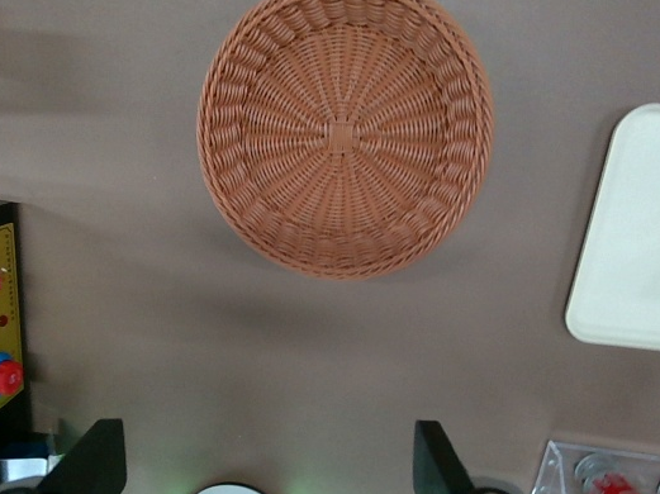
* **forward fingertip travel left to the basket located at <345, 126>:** 38.9 centimetres.
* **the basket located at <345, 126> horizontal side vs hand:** Right.
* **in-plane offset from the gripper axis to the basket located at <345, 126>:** Right by 5.2 centimetres and up by 14.4 centimetres.
